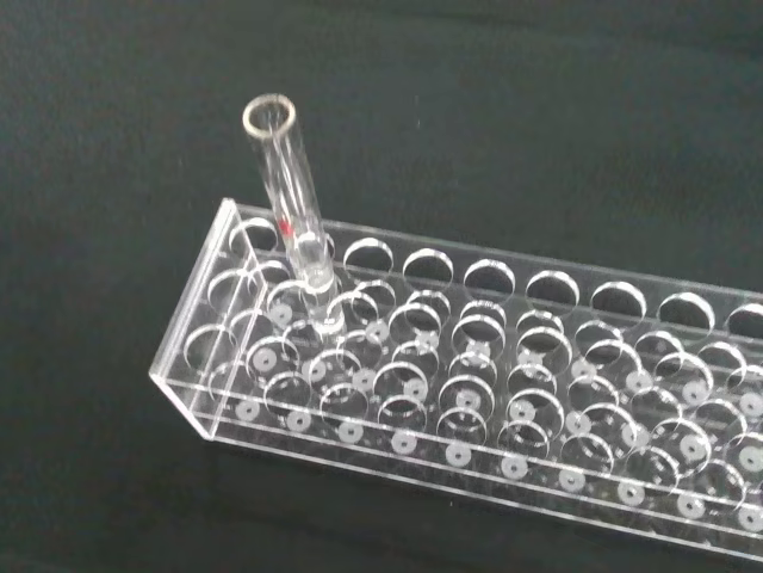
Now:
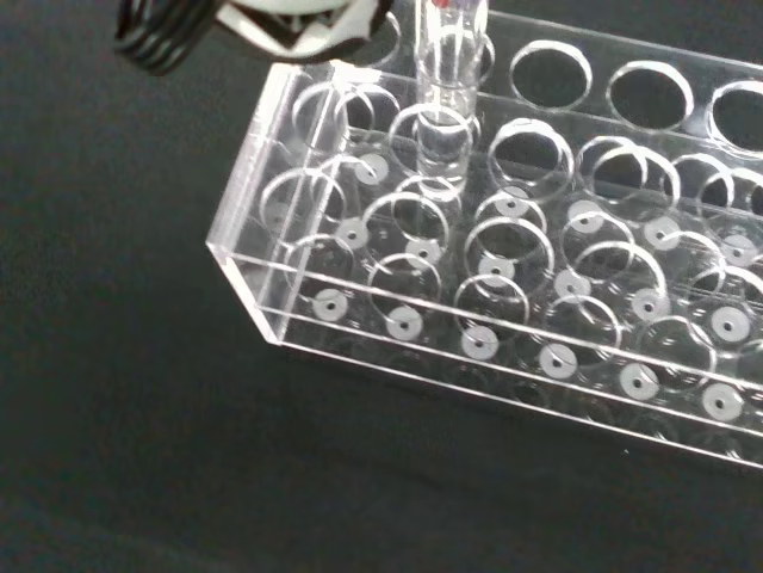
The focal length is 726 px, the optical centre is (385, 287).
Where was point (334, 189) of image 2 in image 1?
[254, 327]
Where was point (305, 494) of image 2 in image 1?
[226, 546]
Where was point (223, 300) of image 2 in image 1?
[173, 409]
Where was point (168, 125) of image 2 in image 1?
[140, 286]
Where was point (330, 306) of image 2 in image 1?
[248, 410]
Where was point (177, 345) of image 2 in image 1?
[139, 443]
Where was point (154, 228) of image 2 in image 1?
[127, 359]
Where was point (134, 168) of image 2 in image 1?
[114, 317]
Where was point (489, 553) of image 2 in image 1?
out of view
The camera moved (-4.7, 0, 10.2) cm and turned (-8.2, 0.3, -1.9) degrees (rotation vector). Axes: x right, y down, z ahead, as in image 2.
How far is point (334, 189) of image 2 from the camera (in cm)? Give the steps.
Same point in image 1: (254, 327)
Lens distortion: small
Corrected for the turn = (254, 327) rotated by (8.2, -0.3, 1.9) degrees = (250, 218)
Disparity in x = 250 - 334 = -84 px
Pixels from centre = 250 - 385 = -135 px
Depth = (focal length * move right - pixels from centre * move ahead) / disparity = (726 * (-4.7) - (-135) * 10.2) / (-84) = (-3412.2 - (-1377)) / (-84) = -2035.2 / (-84) = 24.2 cm
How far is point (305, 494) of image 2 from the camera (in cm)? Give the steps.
Same point in image 1: (226, 546)
Lens distortion: small
Corrected for the turn = (226, 546) rotated by (8.2, -0.3, 1.9) degrees = (222, 429)
Disparity in x = 222 - 305 = -83 px
Pixels from centre = 222 - 385 = -163 px
Depth = (focal length * move right - pixels from centre * move ahead) / disparity = (726 * (-4.7) - (-163) * 10.2) / (-83) = (-3412.2 - (-1662.6)) / (-83) = -1749.6 / (-83) = 21.1 cm
